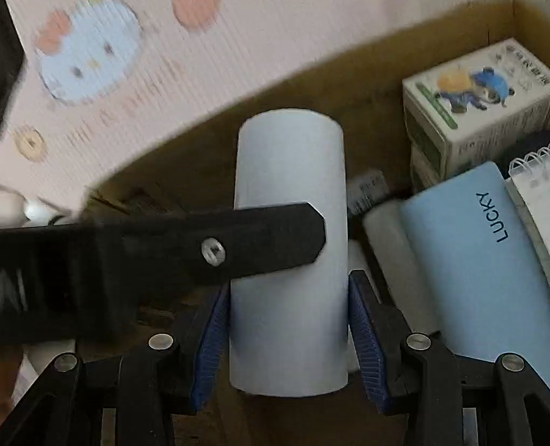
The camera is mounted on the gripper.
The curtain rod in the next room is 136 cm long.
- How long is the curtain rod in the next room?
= 136 cm
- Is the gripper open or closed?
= Partly open, around a white object
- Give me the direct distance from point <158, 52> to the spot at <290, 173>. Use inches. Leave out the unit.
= 12.8
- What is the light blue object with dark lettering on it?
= It is a flat light blue item with rounded corners, possibly a case or a pouch.
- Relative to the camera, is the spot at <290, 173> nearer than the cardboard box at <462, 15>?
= Yes.
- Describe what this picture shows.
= A black gripper is at a white, rounded object above an open box that holds a light blue item, a small patterned box, a spiral notepad and other things.
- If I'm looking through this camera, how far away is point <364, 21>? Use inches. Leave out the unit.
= 11.1
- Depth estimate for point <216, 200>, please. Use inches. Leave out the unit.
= 8.4
